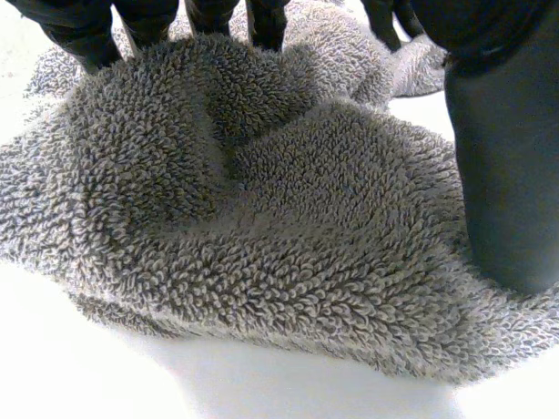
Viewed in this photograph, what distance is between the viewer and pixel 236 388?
14.2 centimetres

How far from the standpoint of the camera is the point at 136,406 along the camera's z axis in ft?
0.450

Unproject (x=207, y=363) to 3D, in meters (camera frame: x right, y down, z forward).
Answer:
(-0.030, 0.064, 0.147)

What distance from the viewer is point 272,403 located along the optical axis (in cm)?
13.8

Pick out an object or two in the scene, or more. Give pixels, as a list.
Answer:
- grey towel (286, 228)

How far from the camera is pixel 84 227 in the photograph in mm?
99

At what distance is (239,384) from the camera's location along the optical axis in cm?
14.2

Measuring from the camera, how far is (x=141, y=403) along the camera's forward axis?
138mm

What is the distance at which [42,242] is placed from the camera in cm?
10.0

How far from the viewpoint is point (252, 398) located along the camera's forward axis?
14.0 centimetres
